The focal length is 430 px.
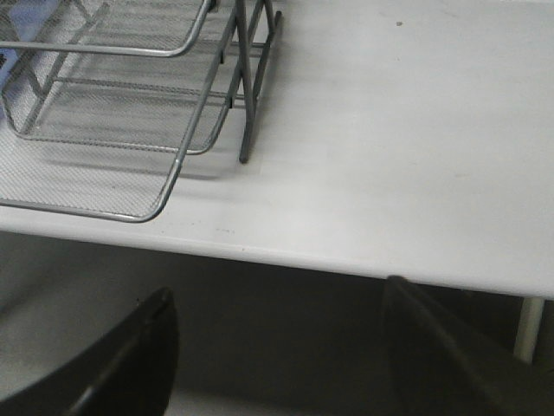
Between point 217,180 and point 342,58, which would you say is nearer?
point 217,180

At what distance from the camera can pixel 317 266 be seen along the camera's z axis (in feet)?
1.41

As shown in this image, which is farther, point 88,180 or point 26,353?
point 26,353

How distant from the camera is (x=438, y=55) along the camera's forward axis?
1.894ft

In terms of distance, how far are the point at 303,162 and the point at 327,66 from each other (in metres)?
0.17

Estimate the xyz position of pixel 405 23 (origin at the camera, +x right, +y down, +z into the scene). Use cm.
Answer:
(18.8, -25.0, 61.7)

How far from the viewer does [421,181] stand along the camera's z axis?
0.47 metres

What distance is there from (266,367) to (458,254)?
81.0 centimetres

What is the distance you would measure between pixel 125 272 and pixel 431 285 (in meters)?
1.05

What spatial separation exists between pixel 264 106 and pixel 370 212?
0.651 feet

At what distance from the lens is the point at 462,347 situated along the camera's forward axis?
0.08m

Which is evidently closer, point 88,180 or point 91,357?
point 91,357

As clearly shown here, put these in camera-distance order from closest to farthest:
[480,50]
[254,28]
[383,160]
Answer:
[383,160] → [254,28] → [480,50]

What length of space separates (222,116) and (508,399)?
0.41 m

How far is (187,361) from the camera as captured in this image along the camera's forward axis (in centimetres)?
113.1

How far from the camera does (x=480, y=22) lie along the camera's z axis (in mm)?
608

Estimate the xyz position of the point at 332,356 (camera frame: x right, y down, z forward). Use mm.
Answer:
(151, 410, 1110)

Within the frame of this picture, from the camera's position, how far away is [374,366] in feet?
3.58

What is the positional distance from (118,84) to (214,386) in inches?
32.20

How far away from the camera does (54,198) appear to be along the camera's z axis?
0.49 metres

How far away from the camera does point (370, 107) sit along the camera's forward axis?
0.54 meters

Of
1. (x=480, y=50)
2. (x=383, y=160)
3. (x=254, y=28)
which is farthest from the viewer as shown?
(x=480, y=50)

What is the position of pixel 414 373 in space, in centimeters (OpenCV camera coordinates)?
(3.0, 3.8, 9.3)
